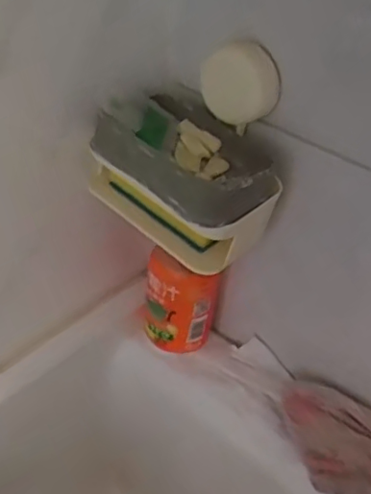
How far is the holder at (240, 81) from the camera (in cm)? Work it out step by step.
Opposite edges: (207, 107), (272, 56)
True size ≈ 6.1 cm
Apparent size = √((272 − 207)² + (107 − 56)²) = 83 px
Focal length ≈ 610 px
Depth = focal length × true size ÷ apparent size = 610 × 6.1 ÷ 83 = 44.8 cm
